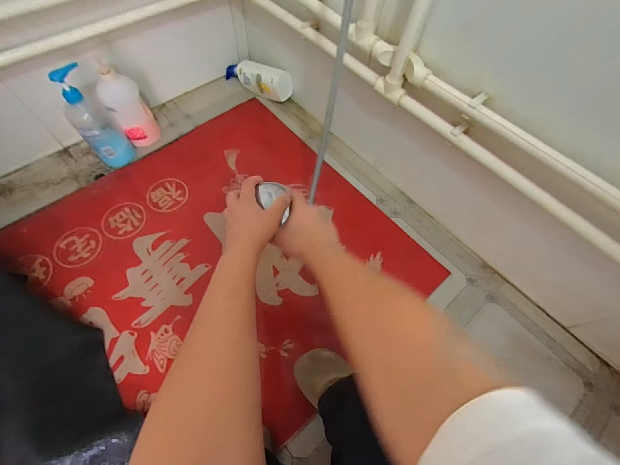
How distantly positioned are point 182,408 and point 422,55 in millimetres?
666

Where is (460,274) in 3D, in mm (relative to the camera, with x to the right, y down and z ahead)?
(375, 105, 746)

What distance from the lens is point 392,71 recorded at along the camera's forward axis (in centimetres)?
59.1

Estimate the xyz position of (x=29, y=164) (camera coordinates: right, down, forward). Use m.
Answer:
(-0.786, -0.190, 0.841)

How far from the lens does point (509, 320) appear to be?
0.693m

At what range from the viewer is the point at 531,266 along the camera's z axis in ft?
2.290

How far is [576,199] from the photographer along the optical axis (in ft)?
1.664

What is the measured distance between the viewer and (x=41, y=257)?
709 millimetres

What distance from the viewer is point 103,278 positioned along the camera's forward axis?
700 mm

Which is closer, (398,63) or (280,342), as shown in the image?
(398,63)

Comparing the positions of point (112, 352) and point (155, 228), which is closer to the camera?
point (112, 352)

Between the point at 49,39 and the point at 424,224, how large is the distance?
1.047m

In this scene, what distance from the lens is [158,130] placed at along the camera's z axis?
2.970 ft

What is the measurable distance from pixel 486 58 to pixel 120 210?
881 millimetres

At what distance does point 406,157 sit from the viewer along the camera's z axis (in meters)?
0.820

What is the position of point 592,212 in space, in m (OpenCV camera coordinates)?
(0.473, -0.034, 0.500)

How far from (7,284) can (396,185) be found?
970 mm

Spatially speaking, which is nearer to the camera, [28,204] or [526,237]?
[526,237]

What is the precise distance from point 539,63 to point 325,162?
0.526m

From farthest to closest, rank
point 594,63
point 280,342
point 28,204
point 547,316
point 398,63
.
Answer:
point 28,204, point 547,316, point 280,342, point 398,63, point 594,63

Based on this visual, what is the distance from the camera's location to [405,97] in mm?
604

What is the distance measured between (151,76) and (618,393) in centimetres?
142.9

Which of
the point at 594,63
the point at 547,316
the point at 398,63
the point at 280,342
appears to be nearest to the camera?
the point at 594,63
